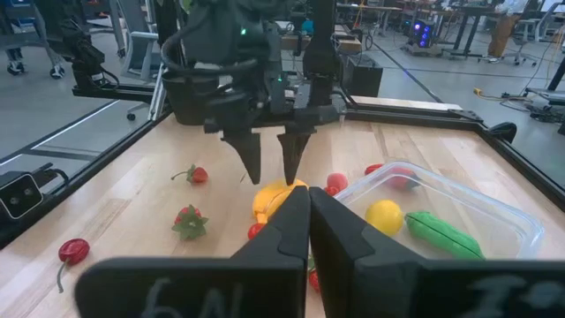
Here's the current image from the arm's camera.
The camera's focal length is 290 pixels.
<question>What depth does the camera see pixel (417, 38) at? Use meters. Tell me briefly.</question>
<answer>The distance from the camera to pixel (417, 38) is 4.81 metres.</answer>
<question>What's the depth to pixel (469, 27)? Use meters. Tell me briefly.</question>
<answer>Pixel (469, 27) lies at roughly 4.84 metres from the camera.</answer>
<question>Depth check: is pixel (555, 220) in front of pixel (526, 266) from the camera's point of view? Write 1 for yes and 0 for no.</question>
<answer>0</answer>
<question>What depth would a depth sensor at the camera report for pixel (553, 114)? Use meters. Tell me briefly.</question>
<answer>Pixel (553, 114) is at a depth of 3.15 metres.</answer>
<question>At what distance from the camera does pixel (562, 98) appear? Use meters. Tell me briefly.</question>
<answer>Seen from the camera, pixel (562, 98) lies at a depth of 3.28 metres.</answer>
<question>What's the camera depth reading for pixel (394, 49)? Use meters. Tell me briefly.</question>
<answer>In this image, the depth of pixel (394, 49) is roughly 4.96 metres.</answer>
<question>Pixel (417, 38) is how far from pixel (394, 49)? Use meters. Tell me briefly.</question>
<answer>Going straight from pixel (394, 49) to pixel (417, 38) covers 0.39 metres.</answer>
